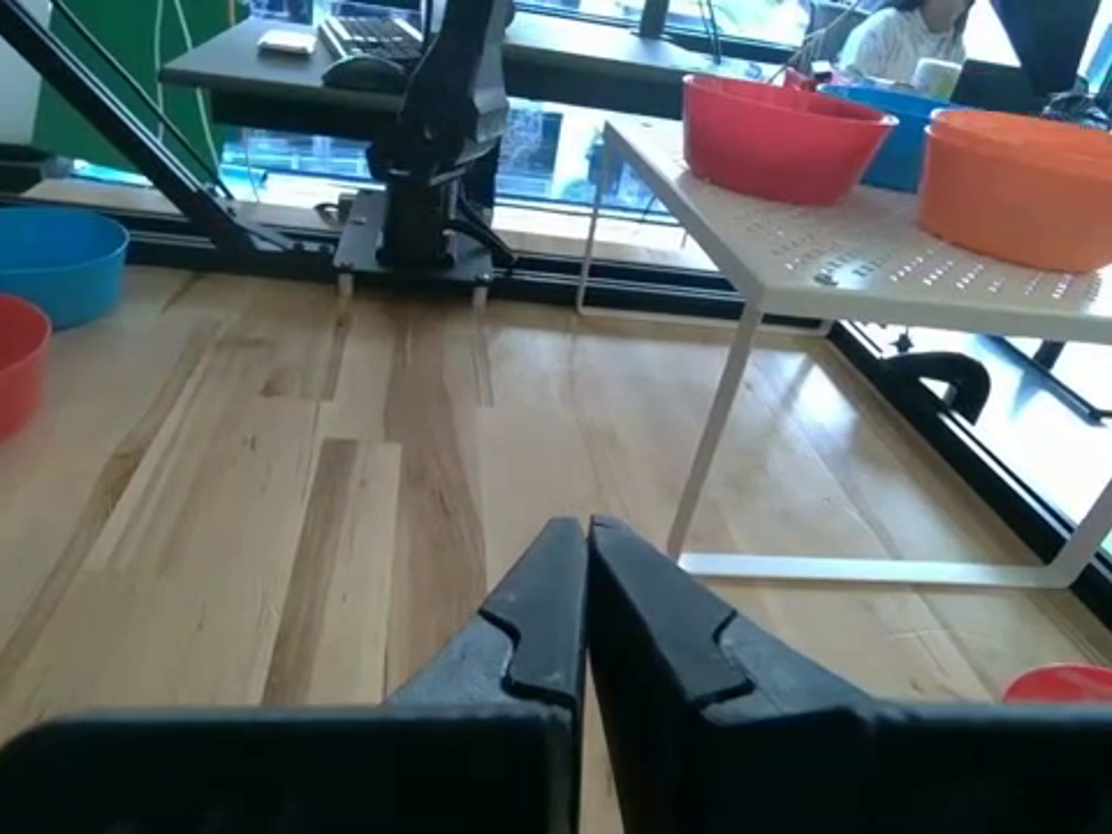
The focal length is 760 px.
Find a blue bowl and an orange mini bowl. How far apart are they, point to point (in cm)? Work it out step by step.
Blue bowl: pixel (12, 246), depth ≈ 51.4 cm
Orange mini bowl: pixel (1048, 218), depth ≈ 34.2 cm
Offset in the image plane ≈ 59.1 cm
Depth offset = 51.4 - 34.2 = 17.2 cm
Total distance = sqrt(offset in the image plane^2 + depth offset^2) = sqrt(59.1^2 + 17.2^2) = 61.6 cm
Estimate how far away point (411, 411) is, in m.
0.462
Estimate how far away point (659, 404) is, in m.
0.513
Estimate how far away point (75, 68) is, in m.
0.521
